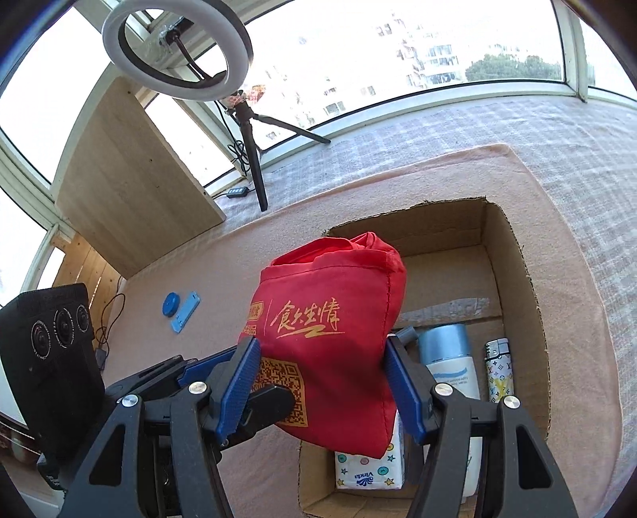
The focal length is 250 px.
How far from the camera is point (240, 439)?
0.282ft

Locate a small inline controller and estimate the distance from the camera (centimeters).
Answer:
(238, 192), 50.1 centimeters

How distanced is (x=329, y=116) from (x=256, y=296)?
470mm

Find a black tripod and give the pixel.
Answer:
[255,159]

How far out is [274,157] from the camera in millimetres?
498

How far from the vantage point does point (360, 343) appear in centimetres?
10.3

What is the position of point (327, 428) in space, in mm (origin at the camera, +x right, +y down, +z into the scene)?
(4, 75, 104)

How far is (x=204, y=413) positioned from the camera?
0.066 meters

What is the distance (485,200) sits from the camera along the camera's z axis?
0.170m

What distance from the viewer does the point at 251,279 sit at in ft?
1.155

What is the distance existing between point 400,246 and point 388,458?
7.71 inches

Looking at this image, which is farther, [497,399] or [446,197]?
[446,197]

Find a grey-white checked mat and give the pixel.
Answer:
(538, 132)

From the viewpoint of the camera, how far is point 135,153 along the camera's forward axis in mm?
345

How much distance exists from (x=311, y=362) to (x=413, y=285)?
6.35 inches

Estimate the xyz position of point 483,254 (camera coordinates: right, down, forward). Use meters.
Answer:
(0.165, -0.022, 0.206)

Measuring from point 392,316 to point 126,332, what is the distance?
0.709 meters

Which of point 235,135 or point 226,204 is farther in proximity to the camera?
point 226,204

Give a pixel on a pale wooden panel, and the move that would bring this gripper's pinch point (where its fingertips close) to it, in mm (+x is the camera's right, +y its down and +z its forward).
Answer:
(127, 175), offset (-424, -259, 255)

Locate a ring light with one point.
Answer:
(177, 44)

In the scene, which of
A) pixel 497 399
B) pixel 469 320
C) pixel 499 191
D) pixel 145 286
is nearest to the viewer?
pixel 497 399

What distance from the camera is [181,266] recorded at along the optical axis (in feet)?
1.602
